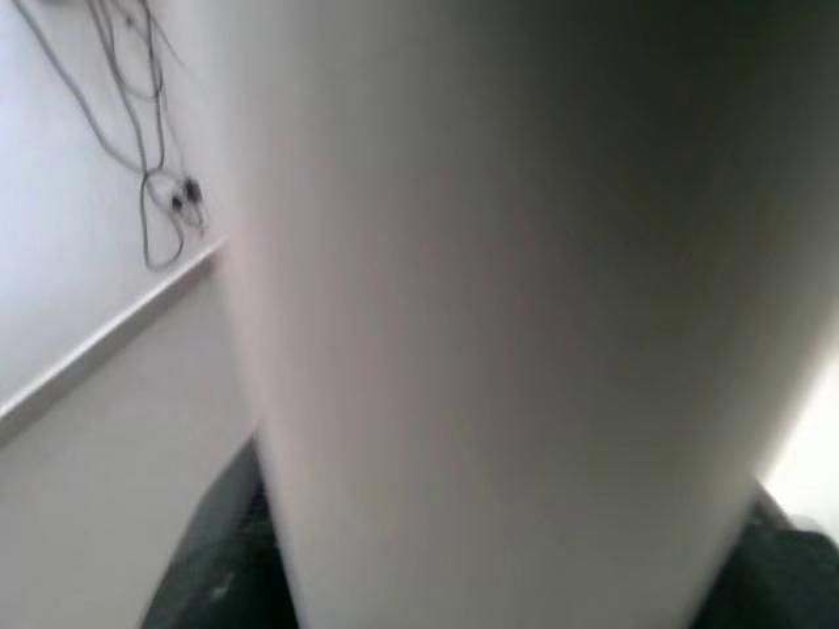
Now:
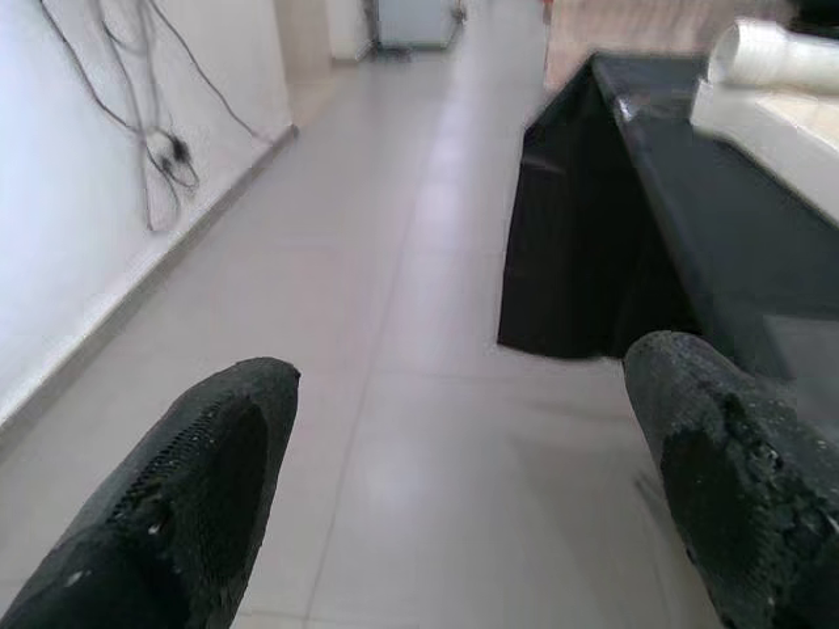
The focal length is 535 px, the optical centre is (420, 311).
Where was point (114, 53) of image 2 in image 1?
[121, 96]
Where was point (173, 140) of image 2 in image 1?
[186, 181]
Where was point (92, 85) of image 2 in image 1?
[94, 129]
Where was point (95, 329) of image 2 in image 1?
[78, 358]
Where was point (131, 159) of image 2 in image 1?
[133, 196]
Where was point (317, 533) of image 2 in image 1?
hidden
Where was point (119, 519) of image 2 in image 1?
on the gripper
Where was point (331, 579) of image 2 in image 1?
out of view
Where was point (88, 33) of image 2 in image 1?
[93, 82]
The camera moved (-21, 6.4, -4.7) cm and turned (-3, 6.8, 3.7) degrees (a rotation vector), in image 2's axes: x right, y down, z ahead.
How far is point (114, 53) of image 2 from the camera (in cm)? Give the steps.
In image 1: (121, 96)
Lens distortion: small
With the camera's turn undone = (121, 96) rotated by (3, -6.8, -3.7) degrees = (7, 68)
Disparity in x = 7 - 114 = -107 px
Pixels from centre = 7 - 420 = -413 px
Depth = (focal length * move right - pixels from centre * move ahead) / disparity = (535 * (-21) - (-413) * (-4.7)) / (-107) = (-11235 - 1941.1) / (-107) = -13176.1 / (-107) = 123.1 cm
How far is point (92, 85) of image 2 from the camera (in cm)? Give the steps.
In image 1: (94, 129)
Lens distortion: small
With the camera's turn undone = (94, 129) rotated by (3, -6.8, -3.7) degrees = (-22, 106)
Disparity in x = -22 - 92 = -114 px
Pixels from centre = -22 - 420 = -442 px
Depth = (focal length * move right - pixels from centre * move ahead) / disparity = (535 * (-21) - (-442) * (-4.7)) / (-114) = (-11235 - 2077.4) / (-114) = -13312.4 / (-114) = 116.8 cm
